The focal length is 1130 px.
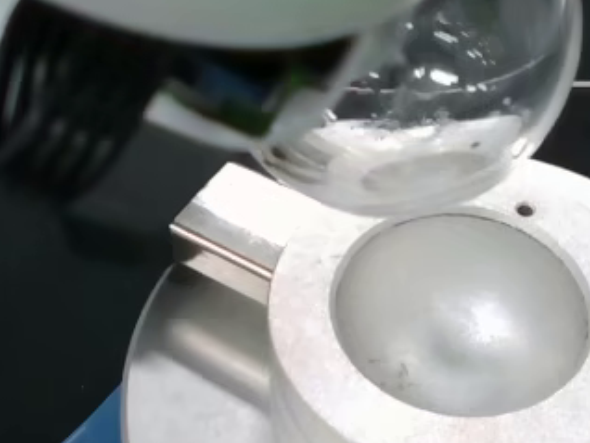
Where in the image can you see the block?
(461,316)

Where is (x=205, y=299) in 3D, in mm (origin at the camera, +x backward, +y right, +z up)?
(-262, -21, -18)

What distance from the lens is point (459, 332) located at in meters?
0.247

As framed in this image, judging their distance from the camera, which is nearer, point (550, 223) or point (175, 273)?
point (550, 223)

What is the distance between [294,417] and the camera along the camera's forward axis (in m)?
0.226

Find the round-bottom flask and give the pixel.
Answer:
[457, 65]

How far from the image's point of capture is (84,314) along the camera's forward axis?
375mm

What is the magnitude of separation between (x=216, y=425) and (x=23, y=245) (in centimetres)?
17.8

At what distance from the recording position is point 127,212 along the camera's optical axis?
1.327 feet

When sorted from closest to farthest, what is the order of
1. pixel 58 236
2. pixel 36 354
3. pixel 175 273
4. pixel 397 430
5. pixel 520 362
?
1. pixel 397 430
2. pixel 520 362
3. pixel 175 273
4. pixel 36 354
5. pixel 58 236

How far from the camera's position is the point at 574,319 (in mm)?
231

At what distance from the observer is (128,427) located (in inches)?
9.45

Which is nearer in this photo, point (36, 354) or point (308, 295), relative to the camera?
point (308, 295)

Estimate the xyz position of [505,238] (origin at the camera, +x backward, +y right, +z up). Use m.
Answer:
(-0.244, 0.045, -0.004)

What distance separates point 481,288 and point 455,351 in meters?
0.015

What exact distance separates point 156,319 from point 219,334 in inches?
0.60

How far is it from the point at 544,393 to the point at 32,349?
19.9 centimetres

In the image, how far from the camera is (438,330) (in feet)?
0.813

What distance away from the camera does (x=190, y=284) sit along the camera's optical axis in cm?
26.5
